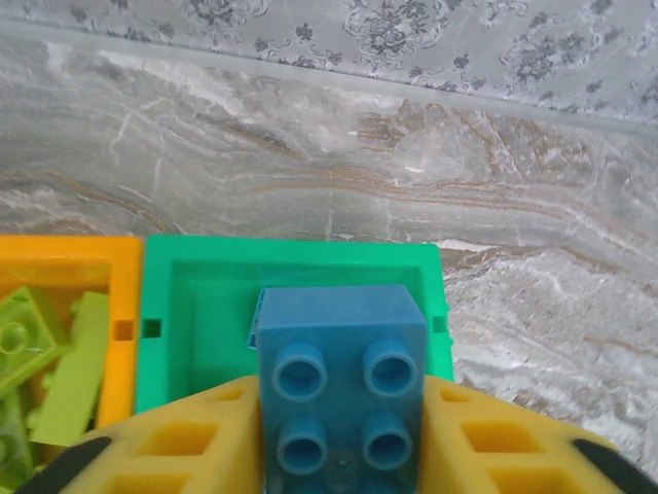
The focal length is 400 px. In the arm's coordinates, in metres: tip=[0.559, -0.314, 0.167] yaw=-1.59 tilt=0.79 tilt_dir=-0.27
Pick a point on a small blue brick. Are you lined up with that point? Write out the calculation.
Small blue brick: pixel (341, 349)
Going straight down, the gripper lands at: (339, 399)
Gap right in the image: about -0.006 m
Gap up in the image: about 0.010 m
Image right, in the arm's axes = (cos(yaw), sin(yaw)) = (cos(-1.59), sin(-1.59)) = (-0.019, -1.000)
Image up, in the arm's axes = (-sin(yaw), cos(yaw)) = (1.000, -0.019)
Move = gap right * image right + gap up * image up = -0.006 * (-0.019, -1.000) + 0.010 * (1.000, -0.019) = (0.010, 0.006) m
Target = tip + move = (0.559, -0.314) + (0.010, 0.006) = (0.569, -0.308) m
Distance to move = sqrt(0.010^2 + 0.006^2) = 0.012 m
Lined up (within 0.02 m)? 0.012 < 0.02, so yes
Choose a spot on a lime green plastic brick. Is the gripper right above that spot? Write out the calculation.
Lime green plastic brick: pixel (60, 422)
Going straight down, the gripper lands at: (339, 399)
Gap right in the image: about -0.093 m
Gap up in the image: about -0.013 m
Image right, in the arm's axes = (cos(yaw), sin(yaw)) = (cos(-1.59), sin(-1.59)) = (-0.019, -1.000)
Image up, in the arm's axes = (-sin(yaw), cos(yaw)) = (1.000, -0.019)
Move = gap right * image right + gap up * image up = -0.093 * (-0.019, -1.000) + (-0.013) * (1.000, -0.019) = (-0.011, 0.093) m
Target = tip + move = (0.559, -0.314) + (-0.011, 0.093) = (0.548, -0.221) m
Distance to move = sqrt((-0.011)^2 + 0.093^2) = 0.094 m
Lined up (within 0.02 m)? 0.094 >= 0.02, so no
